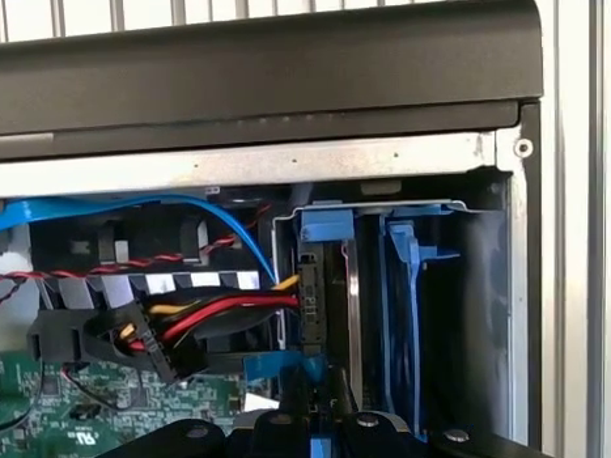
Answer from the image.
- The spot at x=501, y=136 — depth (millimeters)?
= 143
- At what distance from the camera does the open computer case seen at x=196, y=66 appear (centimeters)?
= 14.5
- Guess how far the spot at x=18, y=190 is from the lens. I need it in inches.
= 6.0
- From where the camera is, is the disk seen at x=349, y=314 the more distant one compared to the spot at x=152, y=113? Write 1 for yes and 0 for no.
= 1
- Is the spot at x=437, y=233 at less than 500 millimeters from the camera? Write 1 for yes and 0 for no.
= 1
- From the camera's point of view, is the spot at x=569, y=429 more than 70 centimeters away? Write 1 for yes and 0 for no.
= 0
